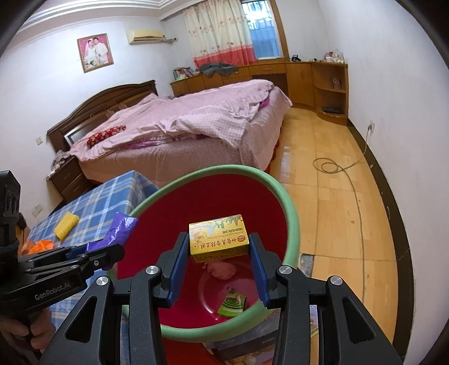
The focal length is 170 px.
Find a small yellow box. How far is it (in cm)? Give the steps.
Position in the image: (219, 239)
Edges: (214, 219), (222, 259)
Size in the image = √((222 − 214)² + (259 − 219)²) = 41 px
True size ≈ 2.9 cm
Distance = focal length × true size / size in the image = 170 × 2.9 / 41 = 12.0 cm
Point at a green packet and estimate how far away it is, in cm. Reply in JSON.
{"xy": [233, 305], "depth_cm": 30.6}
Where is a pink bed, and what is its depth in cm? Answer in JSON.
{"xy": [182, 132], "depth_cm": 76.9}
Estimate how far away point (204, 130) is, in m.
0.689
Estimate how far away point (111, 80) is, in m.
1.870
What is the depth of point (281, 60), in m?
2.304
